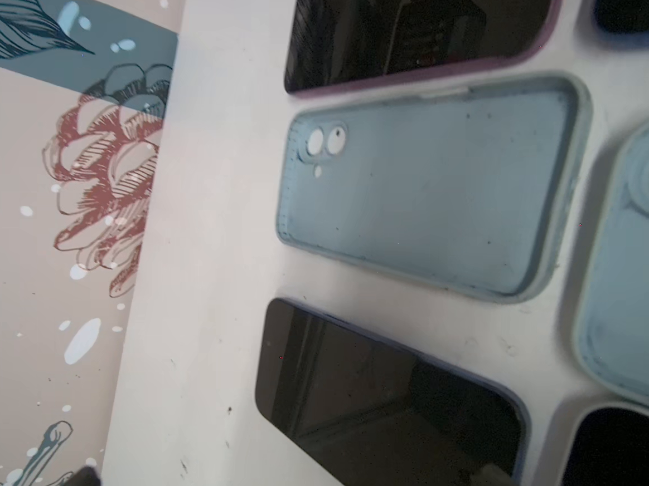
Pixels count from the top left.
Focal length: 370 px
How far off is the bare black phone @ (382, 423) from whoever took this picture? Answer: 0.169 m
Depth estimate for the surface at (566, 108), please. Answer: 0.140 m
Of the surface at (287, 453) and the empty case @ (429, 192), which lies nearer to the camera? Answer: the empty case @ (429, 192)
please estimate depth for the surface at (427, 453) Answer: 0.155 m
The surface at (86, 377) vs the surface at (641, 171): is the first one farther from the camera? Write 1 for yes and 0 for no. Answer: 1
What's the distance from my viewpoint to the surface at (50, 260)? Answer: 0.403 m
Give me the depth of the surface at (107, 306). Answer: 0.456 m
